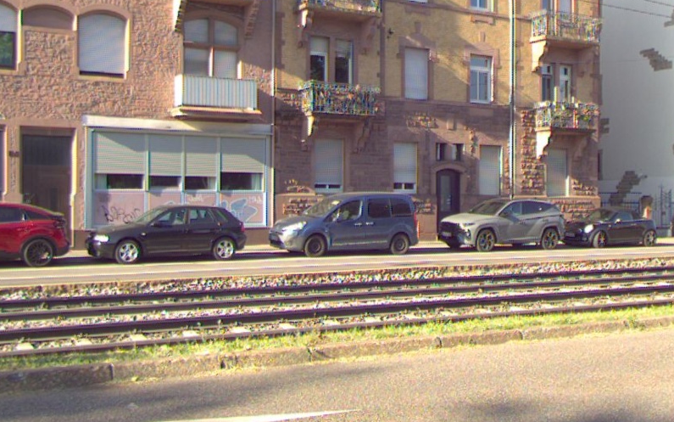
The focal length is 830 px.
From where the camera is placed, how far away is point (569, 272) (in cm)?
1783

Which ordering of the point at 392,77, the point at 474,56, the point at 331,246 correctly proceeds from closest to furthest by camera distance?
the point at 331,246 → the point at 392,77 → the point at 474,56

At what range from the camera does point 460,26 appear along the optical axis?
103ft

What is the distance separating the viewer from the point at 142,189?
85.7ft

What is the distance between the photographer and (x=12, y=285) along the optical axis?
44.3 feet

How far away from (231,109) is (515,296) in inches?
607

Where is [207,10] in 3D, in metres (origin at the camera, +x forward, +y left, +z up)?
(26.98, 4.15, 6.20)

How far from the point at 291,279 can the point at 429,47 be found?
18.1 m

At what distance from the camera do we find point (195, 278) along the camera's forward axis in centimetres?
1493

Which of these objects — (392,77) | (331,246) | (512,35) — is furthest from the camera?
(512,35)

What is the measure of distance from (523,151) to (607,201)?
36.5 feet

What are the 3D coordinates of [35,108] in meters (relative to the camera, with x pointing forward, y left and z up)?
(24.56, 8.71, 2.87)

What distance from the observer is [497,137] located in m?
32.4

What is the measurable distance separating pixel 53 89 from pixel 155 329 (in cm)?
1640

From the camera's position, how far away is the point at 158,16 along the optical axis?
2621cm

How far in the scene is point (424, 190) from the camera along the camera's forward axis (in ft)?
101

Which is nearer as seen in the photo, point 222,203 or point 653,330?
point 653,330

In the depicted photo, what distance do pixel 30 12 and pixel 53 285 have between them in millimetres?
13461

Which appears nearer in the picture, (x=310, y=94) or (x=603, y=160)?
(x=310, y=94)

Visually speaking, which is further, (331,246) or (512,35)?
(512,35)

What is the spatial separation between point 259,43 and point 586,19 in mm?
14524

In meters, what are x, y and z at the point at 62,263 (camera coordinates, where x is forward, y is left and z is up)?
(19.07, 6.14, -1.13)

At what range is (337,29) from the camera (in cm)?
2898
